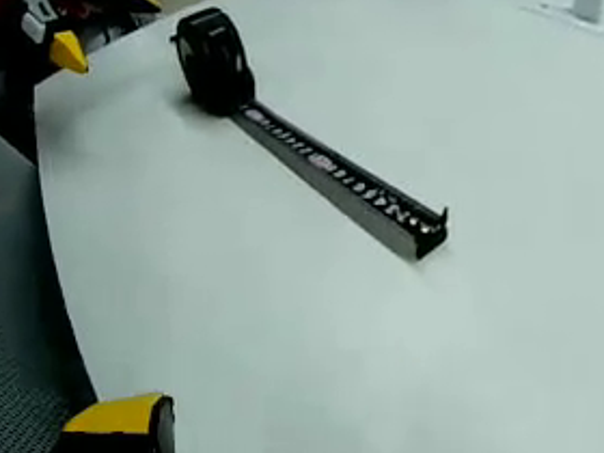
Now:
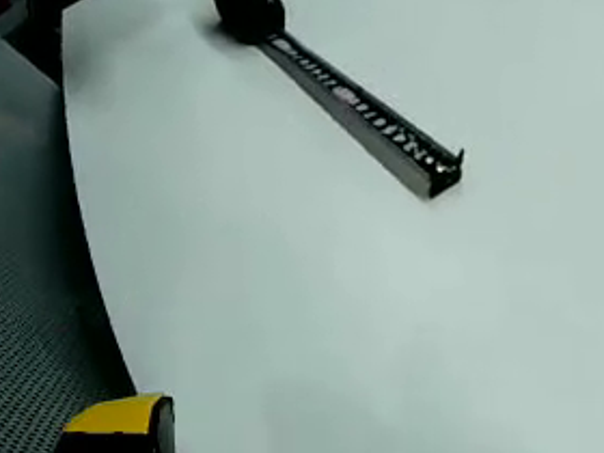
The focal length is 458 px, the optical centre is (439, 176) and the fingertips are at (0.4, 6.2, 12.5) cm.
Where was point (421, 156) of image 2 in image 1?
[404, 218]
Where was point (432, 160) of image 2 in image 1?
[416, 221]
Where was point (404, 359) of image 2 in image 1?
[401, 405]
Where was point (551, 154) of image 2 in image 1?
[534, 203]
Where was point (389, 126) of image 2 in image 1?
[369, 190]
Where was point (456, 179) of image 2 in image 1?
[442, 238]
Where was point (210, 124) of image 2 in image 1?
[186, 197]
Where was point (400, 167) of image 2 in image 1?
[383, 230]
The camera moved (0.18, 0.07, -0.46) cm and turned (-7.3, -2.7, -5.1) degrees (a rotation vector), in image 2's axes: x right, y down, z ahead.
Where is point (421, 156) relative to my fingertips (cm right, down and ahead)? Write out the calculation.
Same point in image 1: (404, 218)
Lens distortion: small
With the camera's turn undone = (404, 218) rotated by (7.3, 2.7, 5.1) degrees = (425, 157)
Parallax in x = 425 - 421 = 4 px, too small to triangulate
Depth by eye ~ 26.3 cm
Right of the camera = (x - centre x) * depth / focal length = (421 - 439) * 26.3 / 458 = -1.0 cm
Down from the camera = (y - centre y) * depth / focal length = (156 - 176) * 26.3 / 458 = -1.1 cm
From the fingertips = (right, down, depth) - fingertips = (-1.0, -1.1, 26.3) - (0.4, 6.2, 12.5) = (-1.4, -7.3, 13.8) cm
Between the fingers? no
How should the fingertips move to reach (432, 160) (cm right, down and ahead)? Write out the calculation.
Same point in image 1: (416, 221)
Lens distortion: small
With the camera's turn undone = (416, 221) rotated by (7.3, 2.7, 5.1) degrees = (436, 161)
Parallax in x = 436 - 432 = 4 px, too small to triangulate
Depth by eye ~ 26.0 cm
Right of the camera = (x - centre x) * depth / focal length = (432 - 439) * 26.0 / 458 = -0.4 cm
Down from the camera = (y - centre y) * depth / focal length = (160 - 176) * 26.0 / 458 = -0.9 cm
From the fingertips = (right, down, depth) - fingertips = (-0.4, -0.9, 26.0) - (0.4, 6.2, 12.5) = (-0.8, -7.1, 13.5) cm
Between the fingers? no
